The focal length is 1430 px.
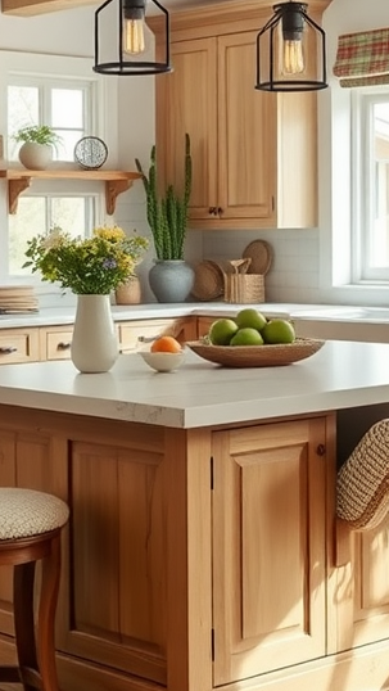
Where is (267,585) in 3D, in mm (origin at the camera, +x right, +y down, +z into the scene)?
(192, 628, 3781)

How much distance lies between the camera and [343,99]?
7701 mm

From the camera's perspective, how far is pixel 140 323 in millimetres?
7311

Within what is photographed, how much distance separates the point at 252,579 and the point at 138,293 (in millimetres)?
4329

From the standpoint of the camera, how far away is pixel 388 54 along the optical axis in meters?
7.27

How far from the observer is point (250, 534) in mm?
3727

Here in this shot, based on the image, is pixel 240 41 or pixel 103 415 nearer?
pixel 103 415

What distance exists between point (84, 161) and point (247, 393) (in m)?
4.35

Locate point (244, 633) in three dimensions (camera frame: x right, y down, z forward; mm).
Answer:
(129, 743, 3723)

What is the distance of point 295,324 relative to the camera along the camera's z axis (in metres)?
7.11

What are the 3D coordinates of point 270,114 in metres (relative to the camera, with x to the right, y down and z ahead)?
(0.40, -1.21, 7.50)

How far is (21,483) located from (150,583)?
0.60m

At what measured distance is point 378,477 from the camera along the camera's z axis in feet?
12.5

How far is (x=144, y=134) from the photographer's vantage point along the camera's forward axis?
8.11 meters

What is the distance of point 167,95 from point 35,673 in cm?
480

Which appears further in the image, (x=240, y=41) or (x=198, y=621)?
(x=240, y=41)

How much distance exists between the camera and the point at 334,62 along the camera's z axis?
765 centimetres

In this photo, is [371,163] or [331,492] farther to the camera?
[371,163]

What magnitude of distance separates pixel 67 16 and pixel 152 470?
15.2 feet

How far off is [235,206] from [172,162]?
54cm

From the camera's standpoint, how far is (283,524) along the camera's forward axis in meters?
3.81
